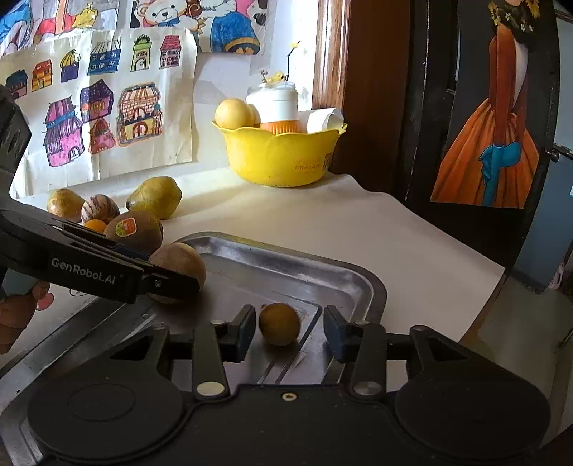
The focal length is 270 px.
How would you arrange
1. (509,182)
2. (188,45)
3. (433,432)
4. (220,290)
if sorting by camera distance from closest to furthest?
(433,432) < (220,290) < (188,45) < (509,182)

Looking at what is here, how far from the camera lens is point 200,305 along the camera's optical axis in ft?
0.64

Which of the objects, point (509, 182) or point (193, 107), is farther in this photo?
point (509, 182)

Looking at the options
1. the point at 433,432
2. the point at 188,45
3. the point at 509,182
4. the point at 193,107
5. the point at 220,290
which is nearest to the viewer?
the point at 433,432

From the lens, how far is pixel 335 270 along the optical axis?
0.21 meters

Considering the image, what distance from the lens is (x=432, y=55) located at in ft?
1.45

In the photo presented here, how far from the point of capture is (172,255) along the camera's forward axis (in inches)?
7.26

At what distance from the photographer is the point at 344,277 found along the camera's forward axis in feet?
0.68

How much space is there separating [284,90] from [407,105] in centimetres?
34.7

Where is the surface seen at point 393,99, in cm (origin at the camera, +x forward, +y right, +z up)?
(49.3, 23.0, 32.9)

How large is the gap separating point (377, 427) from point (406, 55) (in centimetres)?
66.8

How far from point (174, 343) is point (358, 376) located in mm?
63

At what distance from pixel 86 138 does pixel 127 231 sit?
265 mm

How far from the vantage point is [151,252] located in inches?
8.97

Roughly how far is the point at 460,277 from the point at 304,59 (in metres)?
0.47

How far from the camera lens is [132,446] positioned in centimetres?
3.3

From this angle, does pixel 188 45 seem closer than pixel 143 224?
No

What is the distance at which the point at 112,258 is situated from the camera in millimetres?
107

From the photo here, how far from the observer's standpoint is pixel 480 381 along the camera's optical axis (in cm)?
4.9

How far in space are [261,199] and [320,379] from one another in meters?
0.28

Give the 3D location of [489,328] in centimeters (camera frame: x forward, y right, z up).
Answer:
(92.9, 91.1, -36.7)

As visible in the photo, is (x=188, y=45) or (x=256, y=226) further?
(x=188, y=45)

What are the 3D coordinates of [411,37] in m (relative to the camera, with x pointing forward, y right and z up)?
(0.422, 0.279, 0.483)
